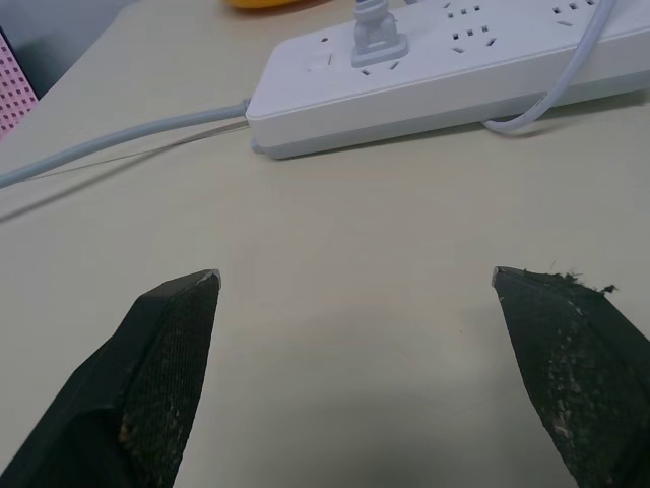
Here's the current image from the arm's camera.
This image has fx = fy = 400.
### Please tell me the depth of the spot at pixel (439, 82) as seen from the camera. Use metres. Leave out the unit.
0.176

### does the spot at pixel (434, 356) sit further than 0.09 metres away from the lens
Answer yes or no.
yes

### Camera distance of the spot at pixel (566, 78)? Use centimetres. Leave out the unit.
15.5

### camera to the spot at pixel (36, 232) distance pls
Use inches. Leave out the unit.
9.3

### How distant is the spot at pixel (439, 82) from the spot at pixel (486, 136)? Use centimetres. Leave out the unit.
3.5

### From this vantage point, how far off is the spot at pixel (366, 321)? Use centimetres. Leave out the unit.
13.2

